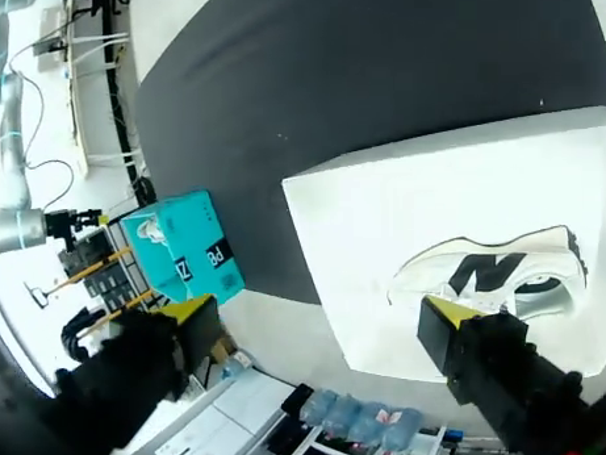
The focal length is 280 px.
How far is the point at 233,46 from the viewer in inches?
16.88

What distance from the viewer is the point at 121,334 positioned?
6.8 cm

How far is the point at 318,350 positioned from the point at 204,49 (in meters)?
2.25

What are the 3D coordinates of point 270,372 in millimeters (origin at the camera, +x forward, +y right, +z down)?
(3113, -422, 1824)

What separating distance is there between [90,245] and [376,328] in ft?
9.71

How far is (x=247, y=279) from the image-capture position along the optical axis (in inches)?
28.70

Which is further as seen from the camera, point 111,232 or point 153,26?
point 111,232

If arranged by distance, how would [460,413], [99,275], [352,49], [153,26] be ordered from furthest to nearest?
[99,275] > [153,26] > [460,413] > [352,49]

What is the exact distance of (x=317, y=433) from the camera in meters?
2.35

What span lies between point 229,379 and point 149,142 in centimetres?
323.5

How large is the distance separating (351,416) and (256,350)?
1.31m

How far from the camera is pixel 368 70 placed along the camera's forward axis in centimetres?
31.8

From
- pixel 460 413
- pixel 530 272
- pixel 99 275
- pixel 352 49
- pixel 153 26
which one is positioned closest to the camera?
pixel 530 272

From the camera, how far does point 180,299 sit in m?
0.77

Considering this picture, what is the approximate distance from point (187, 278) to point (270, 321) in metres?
1.96

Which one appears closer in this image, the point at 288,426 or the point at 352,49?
the point at 352,49

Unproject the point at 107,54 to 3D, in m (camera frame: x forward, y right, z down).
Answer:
(2.383, -2.605, -2.145)

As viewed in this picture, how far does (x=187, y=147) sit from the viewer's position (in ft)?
2.14

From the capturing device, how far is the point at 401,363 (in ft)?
1.07

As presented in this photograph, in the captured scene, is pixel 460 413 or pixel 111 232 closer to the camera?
pixel 460 413

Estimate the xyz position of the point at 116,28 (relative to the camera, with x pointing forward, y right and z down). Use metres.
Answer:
(2.178, -2.407, -2.395)

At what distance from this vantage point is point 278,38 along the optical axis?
0.37m

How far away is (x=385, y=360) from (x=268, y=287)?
39.8 centimetres
